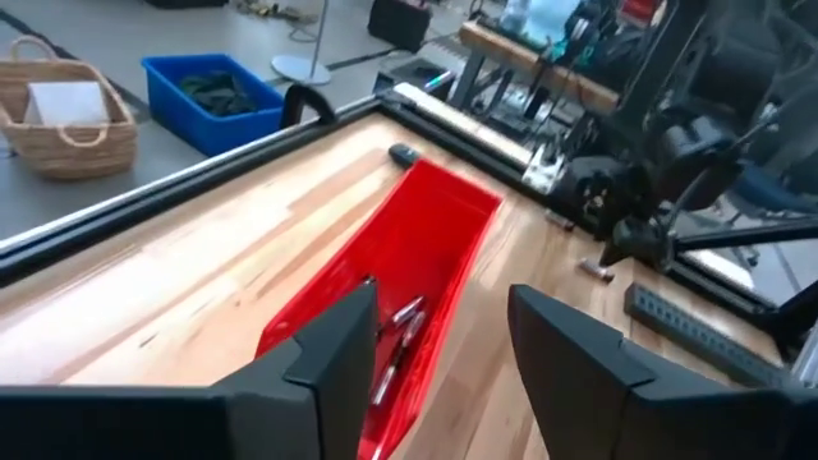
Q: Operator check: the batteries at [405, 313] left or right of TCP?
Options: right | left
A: left
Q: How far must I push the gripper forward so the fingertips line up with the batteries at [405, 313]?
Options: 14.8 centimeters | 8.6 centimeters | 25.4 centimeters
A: 25.4 centimeters
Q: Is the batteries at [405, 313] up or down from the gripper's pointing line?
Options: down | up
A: down
